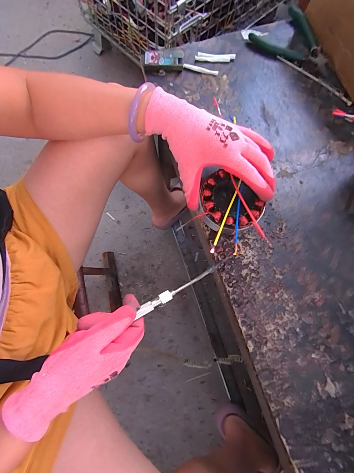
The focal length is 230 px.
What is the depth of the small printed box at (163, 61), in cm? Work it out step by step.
Endpoints: (143, 60), (183, 60)
Real span ≈ 7.0 cm
Span in pixels = 183 − 143 = 40 px
Distance from the camera = focal length × real span ÷ span in pixels = 230 × 7.0 ÷ 40 = 40.2 cm
